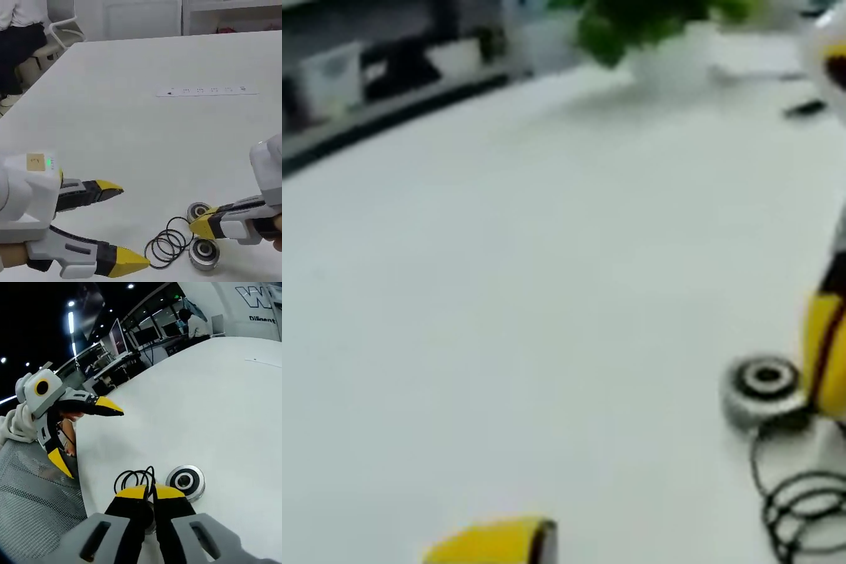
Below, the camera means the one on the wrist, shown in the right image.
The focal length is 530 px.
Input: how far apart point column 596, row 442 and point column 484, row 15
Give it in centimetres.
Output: 302.9 centimetres.
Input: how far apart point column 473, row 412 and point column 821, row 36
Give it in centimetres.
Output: 24.1 centimetres.
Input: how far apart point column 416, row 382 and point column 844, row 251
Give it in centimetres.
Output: 24.5 centimetres.
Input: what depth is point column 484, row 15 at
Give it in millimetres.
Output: 2783 millimetres.
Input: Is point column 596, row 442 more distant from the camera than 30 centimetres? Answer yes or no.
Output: No.
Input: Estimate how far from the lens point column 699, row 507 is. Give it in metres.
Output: 0.190 metres.
